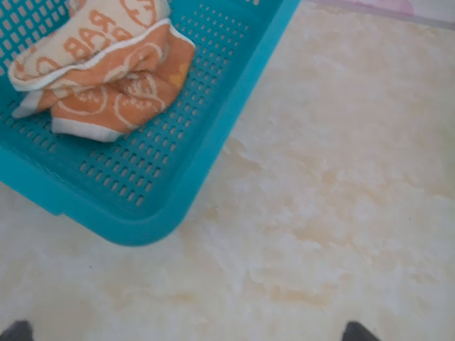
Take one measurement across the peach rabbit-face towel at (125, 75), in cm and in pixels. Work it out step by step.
True size ~ 12.3 cm
Edge pixels: (57, 29), (168, 105)
Apparent size = sqrt((168 - 57)**2 + (105 - 29)**2) = 135 px
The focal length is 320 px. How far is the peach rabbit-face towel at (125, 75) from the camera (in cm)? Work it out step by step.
Distance from the camera = focal length * true size / apparent size = 320 * 12.3 / 135 = 29.2 cm
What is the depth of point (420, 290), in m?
0.28
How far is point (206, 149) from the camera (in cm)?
20.1
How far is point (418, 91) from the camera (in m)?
0.37
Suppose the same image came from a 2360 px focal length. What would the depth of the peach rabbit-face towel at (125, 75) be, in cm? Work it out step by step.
Distance from the camera = focal length * true size / apparent size = 2360 * 12.3 / 135 = 215.0 cm
